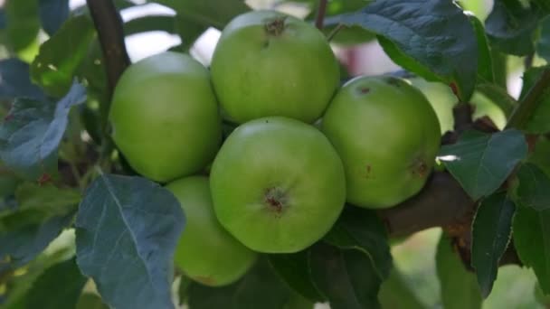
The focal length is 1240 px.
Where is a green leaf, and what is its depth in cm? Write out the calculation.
Position in the image: (490, 238)
Edges: (483, 296), (498, 193)
Span in pixels = √((498 - 483)² + (296 - 193)²) = 104 px
Actual span ≈ 5.5 cm
Distance from the camera = focal length × actual span / span in pixels = 1240 × 5.5 / 104 = 65.6 cm
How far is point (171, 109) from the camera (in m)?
0.660
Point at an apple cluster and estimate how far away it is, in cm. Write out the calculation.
Position in the image: (270, 141)
Edges: (115, 141), (438, 141)
Span in pixels = 438 - 115 = 323 px
Actual span ≈ 17.0 cm
Distance from the camera = focal length × actual span / span in pixels = 1240 × 17.0 / 323 = 65.3 cm
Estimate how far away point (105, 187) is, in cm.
65.3
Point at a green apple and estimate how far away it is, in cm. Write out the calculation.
Position in the image: (277, 185)
Edges: (250, 122), (304, 247)
Span in pixels = √((304 - 250)² + (247 - 122)²) = 136 px
Actual span ≈ 6.8 cm
Distance from the camera = focal length × actual span / span in pixels = 1240 × 6.8 / 136 = 62.0 cm
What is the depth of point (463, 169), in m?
0.623
